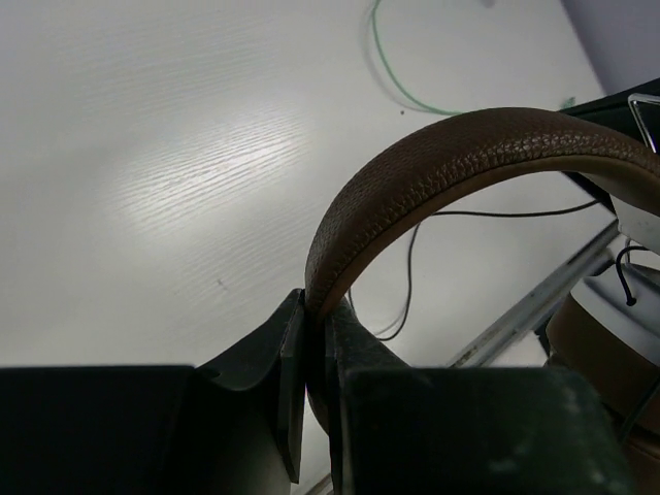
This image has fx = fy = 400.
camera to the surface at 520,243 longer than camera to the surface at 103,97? Yes.
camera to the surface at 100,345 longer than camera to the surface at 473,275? No.
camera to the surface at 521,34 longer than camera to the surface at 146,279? Yes.
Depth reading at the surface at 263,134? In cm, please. 38.3
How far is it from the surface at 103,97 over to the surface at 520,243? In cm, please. 47.3
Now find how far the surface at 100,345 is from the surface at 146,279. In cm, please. 5.9
